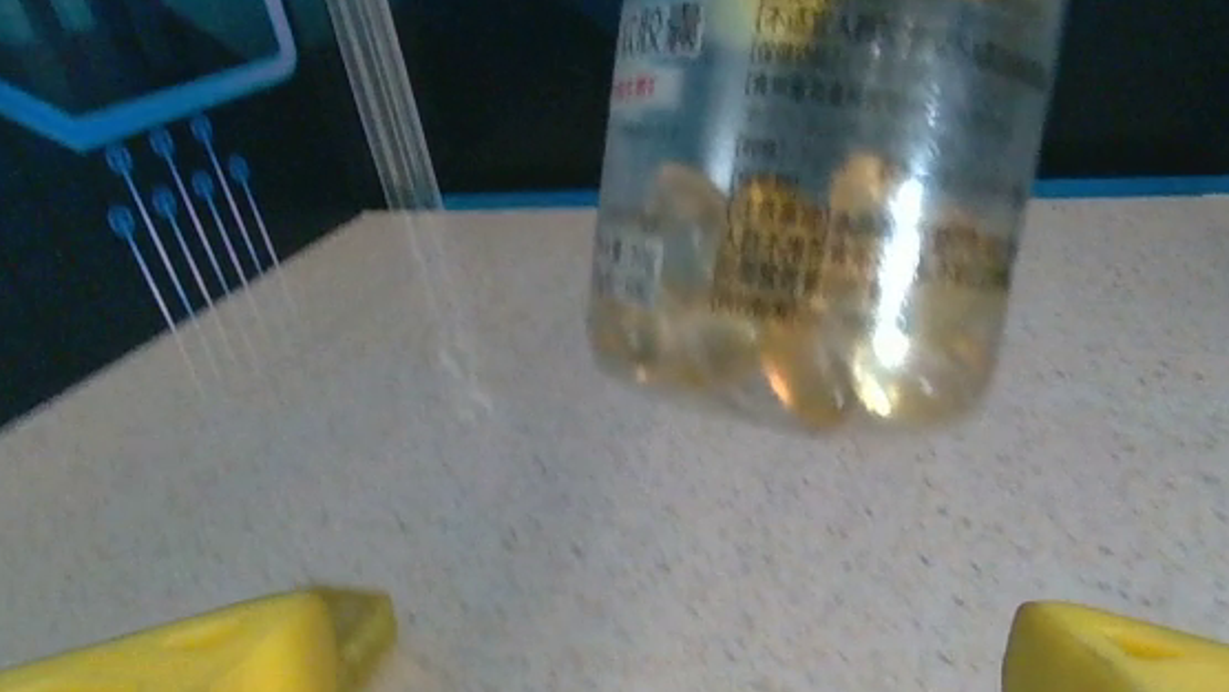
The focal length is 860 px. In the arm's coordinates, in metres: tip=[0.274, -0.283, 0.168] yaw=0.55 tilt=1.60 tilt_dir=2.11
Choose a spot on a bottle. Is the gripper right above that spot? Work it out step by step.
Bottle: pixel (810, 135)
Going straight down, the gripper lands: below the picture
Gap right in the picture ≈ 0.022 m
Gap up in the picture ≈ 0.012 m
Picture right, in the arm's axes = (cos(yaw), sin(yaw)) = (cos(0.55), sin(0.55)) = (0.853, 0.523)
Picture up, in the arm's axes = (-sin(yaw), cos(yaw)) = (-0.523, 0.853)
Move = gap right × picture right + gap up × picture up = 0.022 × (0.853, 0.523) + 0.012 × (-0.523, 0.853) = (0.012, 0.022) m
Target = tip + move = (0.274, -0.283) + (0.012, 0.022) = (0.286, -0.261) m
Length of the move = √(0.012² + 0.022²) = 0.025 m
Lined up (within 0.02 m)? 0.025 ≥ 0.02, so no
